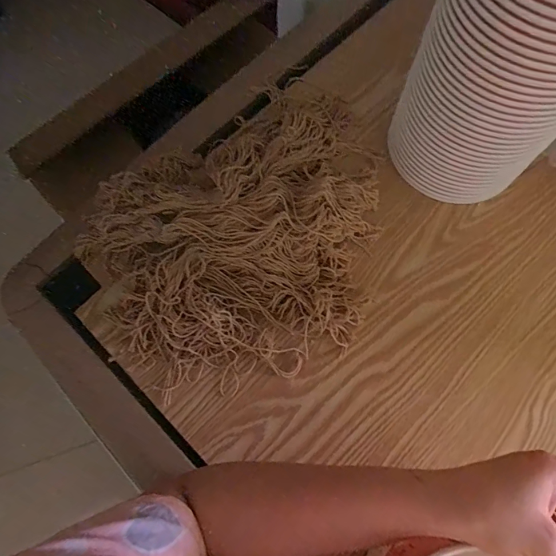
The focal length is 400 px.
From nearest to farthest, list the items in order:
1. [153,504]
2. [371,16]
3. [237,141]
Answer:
[153,504]
[237,141]
[371,16]

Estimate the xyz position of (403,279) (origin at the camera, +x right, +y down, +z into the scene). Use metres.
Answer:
(0.141, 0.002, 0.448)

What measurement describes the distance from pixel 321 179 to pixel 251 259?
0.120m

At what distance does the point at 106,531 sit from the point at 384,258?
35.7cm

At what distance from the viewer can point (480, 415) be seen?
0.406 meters

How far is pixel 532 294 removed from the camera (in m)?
0.440

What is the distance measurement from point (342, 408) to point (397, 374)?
0.067 metres

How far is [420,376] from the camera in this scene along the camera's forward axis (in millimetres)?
418

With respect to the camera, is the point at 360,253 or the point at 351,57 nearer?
the point at 360,253

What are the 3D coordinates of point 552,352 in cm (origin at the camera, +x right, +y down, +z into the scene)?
(29.2, 7.9, 42.4)

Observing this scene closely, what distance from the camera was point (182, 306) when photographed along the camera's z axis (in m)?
0.406

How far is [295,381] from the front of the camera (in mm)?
418

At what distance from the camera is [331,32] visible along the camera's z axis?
54.7cm

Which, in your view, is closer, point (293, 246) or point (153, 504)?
point (153, 504)

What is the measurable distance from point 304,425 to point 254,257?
17.9 centimetres

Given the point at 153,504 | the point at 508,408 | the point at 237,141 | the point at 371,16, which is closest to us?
the point at 153,504

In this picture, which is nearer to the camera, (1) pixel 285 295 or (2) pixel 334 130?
(1) pixel 285 295

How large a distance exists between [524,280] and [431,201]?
0.448ft

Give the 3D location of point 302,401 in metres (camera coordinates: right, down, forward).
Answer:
(0.026, 0.128, 0.413)

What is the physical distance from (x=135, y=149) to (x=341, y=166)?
9.93 inches

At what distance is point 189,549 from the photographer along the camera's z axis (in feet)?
0.946

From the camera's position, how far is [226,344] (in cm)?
41.6

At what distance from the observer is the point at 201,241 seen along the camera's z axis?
40.7cm
